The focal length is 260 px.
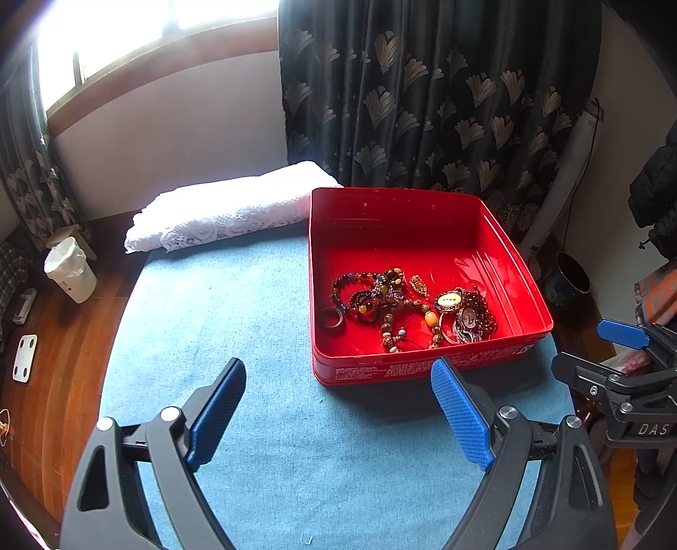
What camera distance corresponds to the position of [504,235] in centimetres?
28.8

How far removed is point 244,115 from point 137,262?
86.1 centimetres

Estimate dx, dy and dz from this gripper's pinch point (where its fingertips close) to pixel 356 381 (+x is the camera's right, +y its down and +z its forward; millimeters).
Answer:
(17, 48, 89)

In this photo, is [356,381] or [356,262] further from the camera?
[356,262]

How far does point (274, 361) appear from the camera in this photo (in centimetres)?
24.5

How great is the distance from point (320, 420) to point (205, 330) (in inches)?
6.22

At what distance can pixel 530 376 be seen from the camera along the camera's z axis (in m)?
0.235

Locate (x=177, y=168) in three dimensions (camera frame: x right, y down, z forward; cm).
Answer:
(-70.6, -52.4, 89.1)

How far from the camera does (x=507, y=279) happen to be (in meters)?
0.291

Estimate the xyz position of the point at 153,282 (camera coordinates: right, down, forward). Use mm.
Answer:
(-258, -8, 296)

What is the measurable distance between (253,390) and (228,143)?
96.5cm

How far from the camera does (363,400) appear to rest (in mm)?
226

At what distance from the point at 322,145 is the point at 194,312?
0.738m

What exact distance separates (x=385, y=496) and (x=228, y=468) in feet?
0.459

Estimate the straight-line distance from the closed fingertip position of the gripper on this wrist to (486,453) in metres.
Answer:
0.088

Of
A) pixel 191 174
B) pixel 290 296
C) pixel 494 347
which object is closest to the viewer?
pixel 494 347

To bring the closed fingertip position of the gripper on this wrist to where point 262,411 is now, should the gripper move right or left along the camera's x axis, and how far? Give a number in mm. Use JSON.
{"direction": "left", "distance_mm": 70}

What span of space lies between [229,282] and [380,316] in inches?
7.32

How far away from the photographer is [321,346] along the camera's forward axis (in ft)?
0.839

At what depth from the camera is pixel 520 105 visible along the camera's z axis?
1.985ft

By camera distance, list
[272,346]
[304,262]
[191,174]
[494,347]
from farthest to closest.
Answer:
[191,174]
[304,262]
[272,346]
[494,347]

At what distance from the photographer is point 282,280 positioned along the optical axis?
30.8 centimetres

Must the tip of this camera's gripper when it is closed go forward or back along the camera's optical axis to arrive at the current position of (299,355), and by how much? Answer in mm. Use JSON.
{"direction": "forward", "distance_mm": 120}

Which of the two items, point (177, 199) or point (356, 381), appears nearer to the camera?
point (356, 381)

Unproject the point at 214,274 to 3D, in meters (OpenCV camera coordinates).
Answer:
(-0.160, -0.017, 0.308)

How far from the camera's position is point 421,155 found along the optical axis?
2.701ft

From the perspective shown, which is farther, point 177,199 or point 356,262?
point 177,199
